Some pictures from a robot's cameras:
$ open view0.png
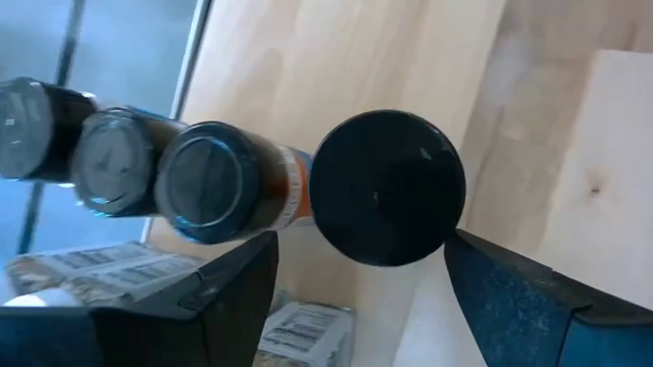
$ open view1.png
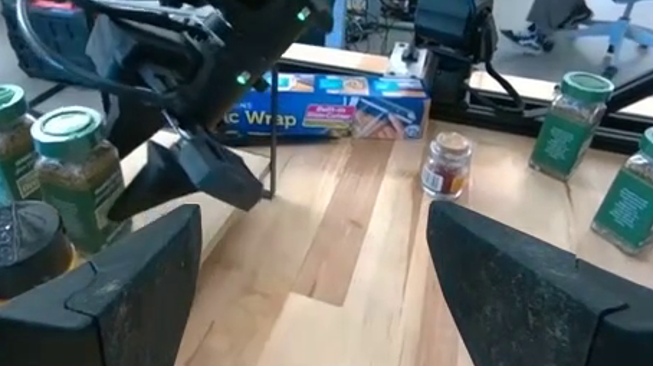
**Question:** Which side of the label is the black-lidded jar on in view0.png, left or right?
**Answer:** left

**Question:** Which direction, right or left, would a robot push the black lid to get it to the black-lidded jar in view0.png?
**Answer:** left

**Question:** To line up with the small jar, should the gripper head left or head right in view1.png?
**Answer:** right

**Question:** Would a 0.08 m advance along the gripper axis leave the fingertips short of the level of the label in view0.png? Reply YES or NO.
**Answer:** NO

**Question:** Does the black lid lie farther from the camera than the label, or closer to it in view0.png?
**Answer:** closer

